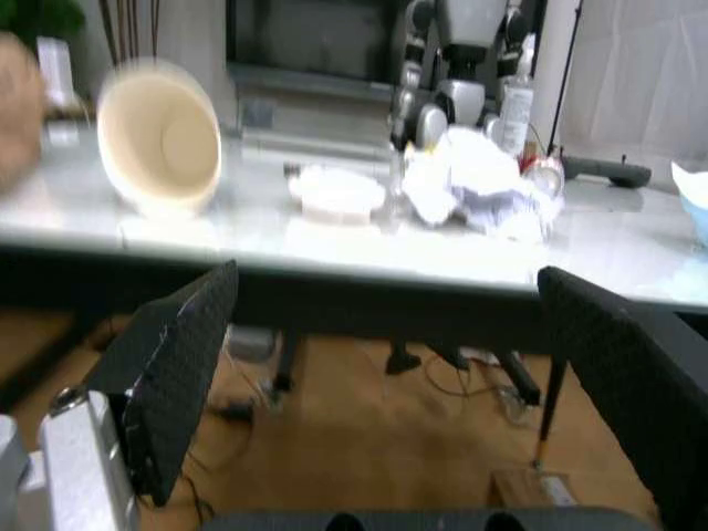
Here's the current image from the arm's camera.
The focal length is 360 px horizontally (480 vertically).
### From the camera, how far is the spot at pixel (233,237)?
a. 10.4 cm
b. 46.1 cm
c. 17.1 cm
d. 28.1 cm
d. 28.1 cm

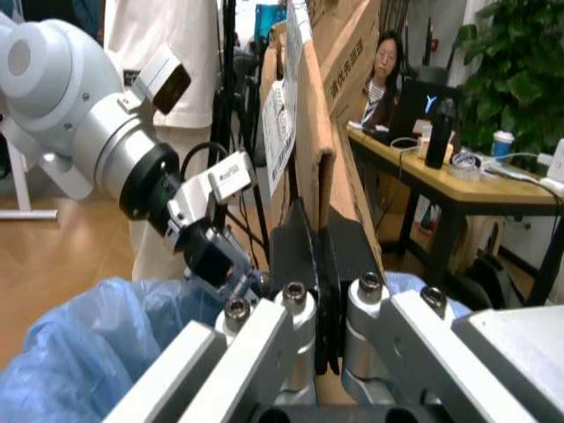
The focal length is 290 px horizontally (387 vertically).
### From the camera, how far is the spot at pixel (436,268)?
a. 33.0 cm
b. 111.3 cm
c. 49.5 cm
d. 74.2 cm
b. 111.3 cm

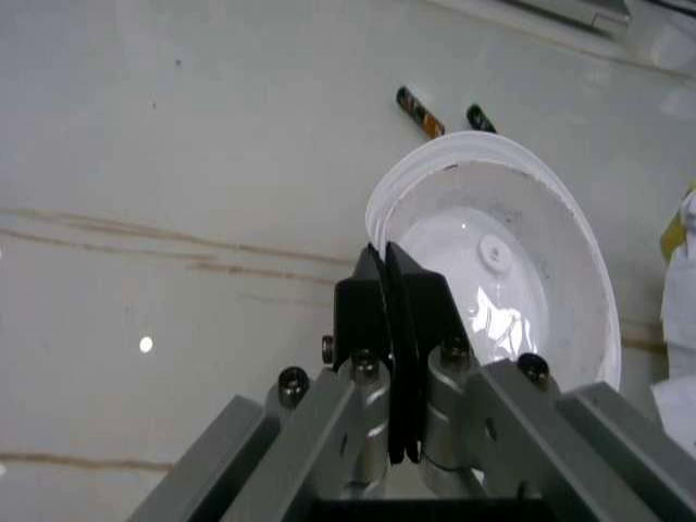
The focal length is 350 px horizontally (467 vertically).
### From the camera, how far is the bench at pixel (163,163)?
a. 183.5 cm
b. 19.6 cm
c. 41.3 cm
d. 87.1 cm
b. 19.6 cm

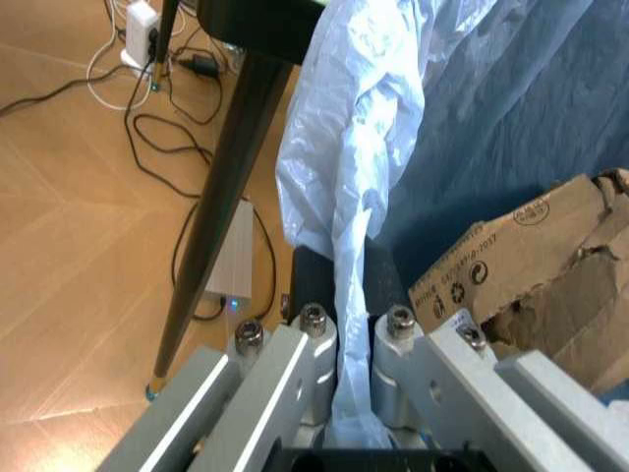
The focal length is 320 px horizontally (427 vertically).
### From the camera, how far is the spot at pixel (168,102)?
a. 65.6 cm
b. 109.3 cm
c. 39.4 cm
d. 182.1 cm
b. 109.3 cm

